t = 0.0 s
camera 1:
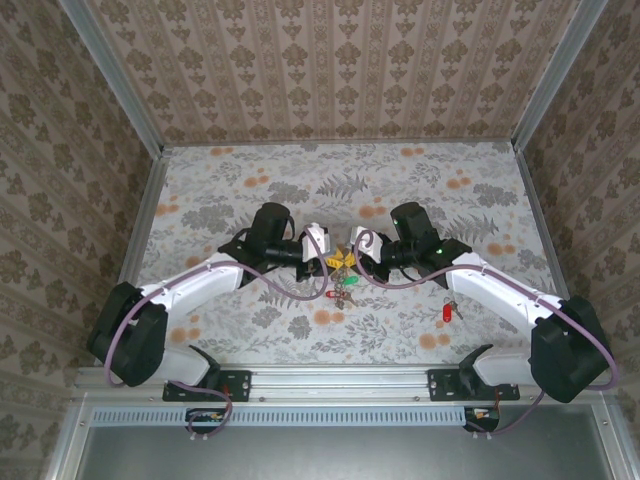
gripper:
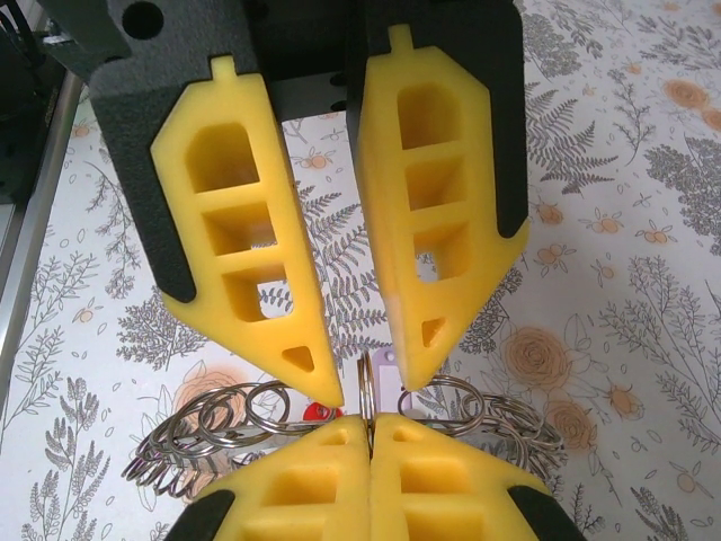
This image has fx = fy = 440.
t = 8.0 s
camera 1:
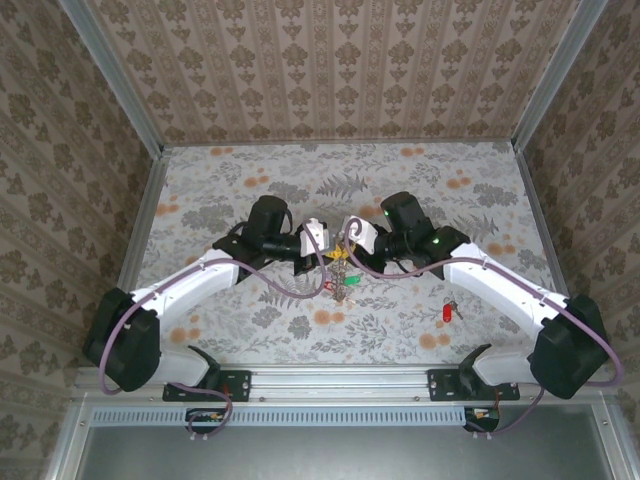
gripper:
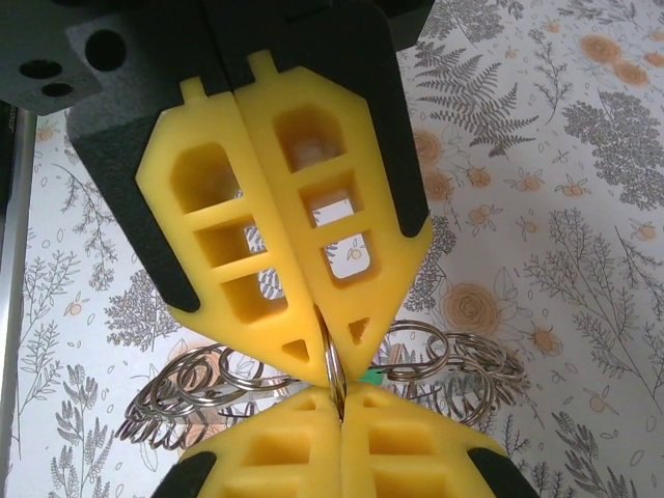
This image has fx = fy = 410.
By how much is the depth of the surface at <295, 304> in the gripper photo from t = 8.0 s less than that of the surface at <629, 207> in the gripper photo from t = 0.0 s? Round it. 26 centimeters
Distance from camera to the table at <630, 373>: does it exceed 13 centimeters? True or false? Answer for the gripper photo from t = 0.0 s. true
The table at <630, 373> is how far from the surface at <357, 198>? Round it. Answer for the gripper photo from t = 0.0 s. ~21 centimeters
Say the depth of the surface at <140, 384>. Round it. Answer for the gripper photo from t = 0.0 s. ~25 centimeters
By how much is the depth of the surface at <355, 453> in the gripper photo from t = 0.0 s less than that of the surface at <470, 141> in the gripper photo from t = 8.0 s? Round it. 28 centimeters
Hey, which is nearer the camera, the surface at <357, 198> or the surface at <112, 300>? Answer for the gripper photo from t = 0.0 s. the surface at <112, 300>
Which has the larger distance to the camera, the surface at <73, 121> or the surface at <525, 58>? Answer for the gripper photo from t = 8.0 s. the surface at <525, 58>
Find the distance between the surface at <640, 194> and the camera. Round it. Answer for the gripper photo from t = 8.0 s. ~34 centimeters
